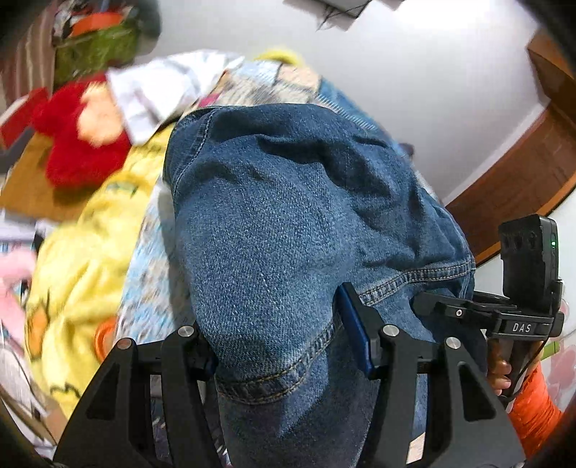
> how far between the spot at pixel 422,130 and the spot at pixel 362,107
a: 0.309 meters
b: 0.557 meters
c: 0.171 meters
b
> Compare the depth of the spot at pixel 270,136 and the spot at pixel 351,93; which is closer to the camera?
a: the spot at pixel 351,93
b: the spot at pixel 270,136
b
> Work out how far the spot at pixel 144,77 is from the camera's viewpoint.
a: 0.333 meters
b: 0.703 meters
a
